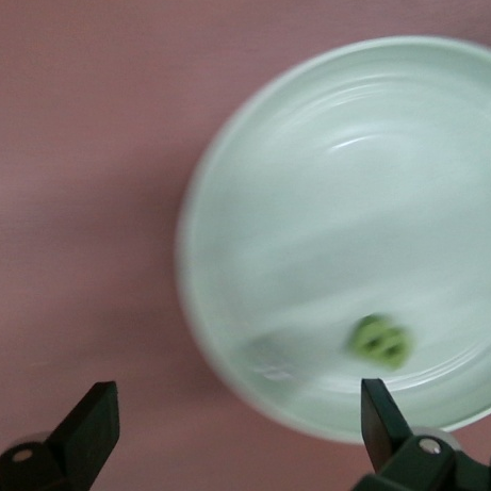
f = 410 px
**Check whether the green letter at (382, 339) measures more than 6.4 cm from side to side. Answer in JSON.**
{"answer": false}

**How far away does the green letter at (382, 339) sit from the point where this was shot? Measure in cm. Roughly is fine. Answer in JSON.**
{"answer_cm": 22}

